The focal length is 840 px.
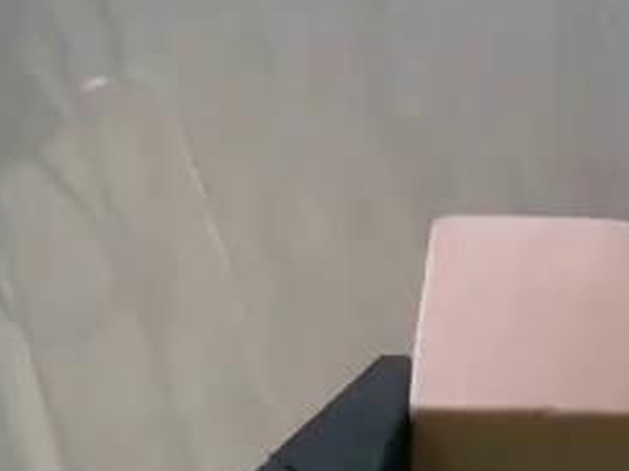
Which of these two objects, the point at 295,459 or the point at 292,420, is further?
the point at 292,420

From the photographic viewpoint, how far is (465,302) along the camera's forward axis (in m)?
0.100

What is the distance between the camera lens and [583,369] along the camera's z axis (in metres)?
0.086

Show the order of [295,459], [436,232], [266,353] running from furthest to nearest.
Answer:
[266,353] → [436,232] → [295,459]

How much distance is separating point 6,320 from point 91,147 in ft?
0.106

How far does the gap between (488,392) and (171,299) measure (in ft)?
0.225

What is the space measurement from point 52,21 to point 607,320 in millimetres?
116

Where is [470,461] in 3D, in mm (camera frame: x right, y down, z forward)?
(17, 24, 86)

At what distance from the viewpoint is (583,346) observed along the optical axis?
0.296 ft

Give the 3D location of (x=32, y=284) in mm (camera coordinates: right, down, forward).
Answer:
(-46, 8, 145)

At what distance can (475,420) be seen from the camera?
0.276 ft

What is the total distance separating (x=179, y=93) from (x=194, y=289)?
0.036 m

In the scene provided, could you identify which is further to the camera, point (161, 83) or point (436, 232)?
point (161, 83)

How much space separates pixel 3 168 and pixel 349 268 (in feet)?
0.206

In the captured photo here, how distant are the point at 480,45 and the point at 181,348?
0.240 ft

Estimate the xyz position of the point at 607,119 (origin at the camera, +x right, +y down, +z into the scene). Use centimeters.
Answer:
(5.0, -2.0, 13.9)

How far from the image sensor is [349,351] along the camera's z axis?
5.23 inches

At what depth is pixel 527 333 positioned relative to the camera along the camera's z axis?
0.306 ft

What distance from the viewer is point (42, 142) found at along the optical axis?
15.3cm

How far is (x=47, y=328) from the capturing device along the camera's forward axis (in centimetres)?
14.2

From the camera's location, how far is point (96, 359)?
13.9 centimetres

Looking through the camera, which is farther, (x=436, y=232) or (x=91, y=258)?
(x=91, y=258)

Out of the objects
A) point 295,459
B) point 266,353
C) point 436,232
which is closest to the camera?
point 295,459
